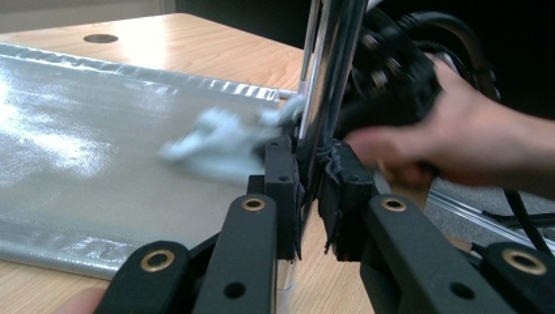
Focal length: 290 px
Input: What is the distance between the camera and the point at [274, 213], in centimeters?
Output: Roughly 7.0 cm from the viewpoint.
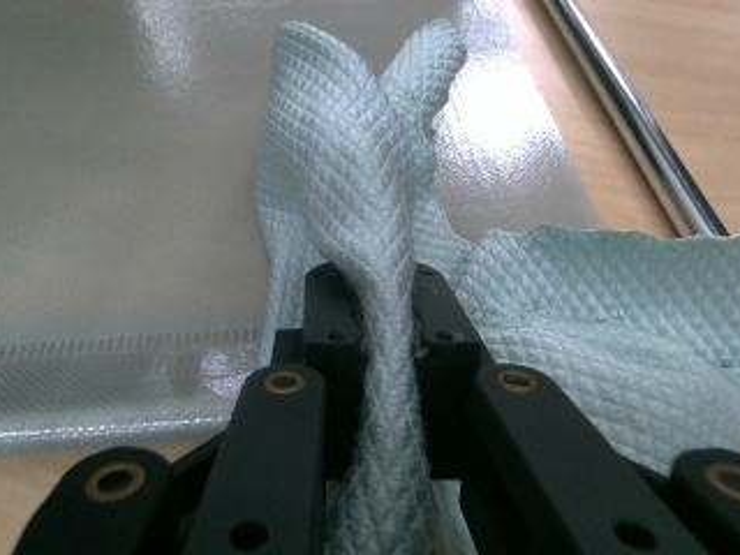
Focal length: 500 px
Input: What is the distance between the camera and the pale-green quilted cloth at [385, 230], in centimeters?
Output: Roughly 9.4 cm from the viewpoint.
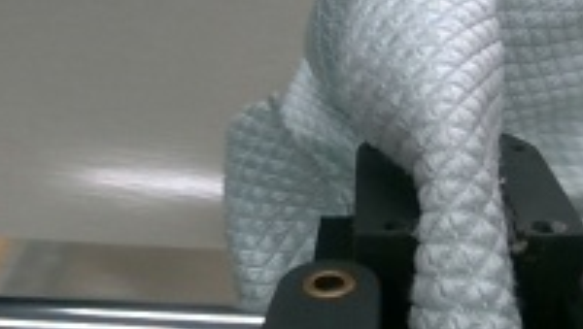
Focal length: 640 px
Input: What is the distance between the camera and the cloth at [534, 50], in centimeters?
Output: Roughly 11.8 cm from the viewpoint.
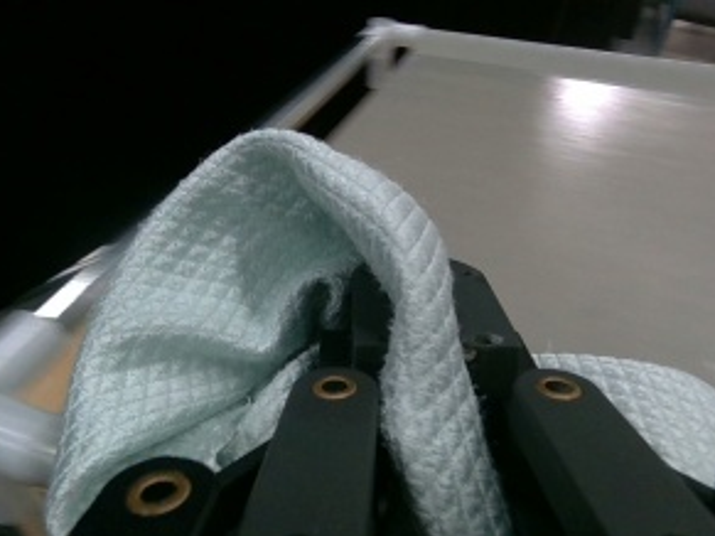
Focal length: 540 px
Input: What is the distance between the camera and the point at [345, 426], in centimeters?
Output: Roughly 6.6 cm from the viewpoint.
